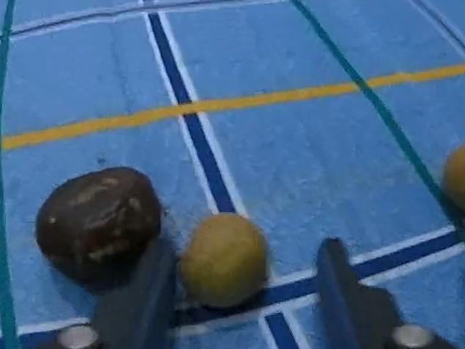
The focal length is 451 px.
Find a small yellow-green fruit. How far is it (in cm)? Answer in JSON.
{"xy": [224, 259], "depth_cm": 11.2}
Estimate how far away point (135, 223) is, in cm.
11.9
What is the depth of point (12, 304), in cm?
11.7
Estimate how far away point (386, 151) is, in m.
0.169
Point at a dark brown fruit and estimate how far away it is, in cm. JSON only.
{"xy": [98, 224], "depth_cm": 11.5}
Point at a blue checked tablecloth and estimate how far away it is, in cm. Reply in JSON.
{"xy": [259, 48], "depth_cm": 20.5}
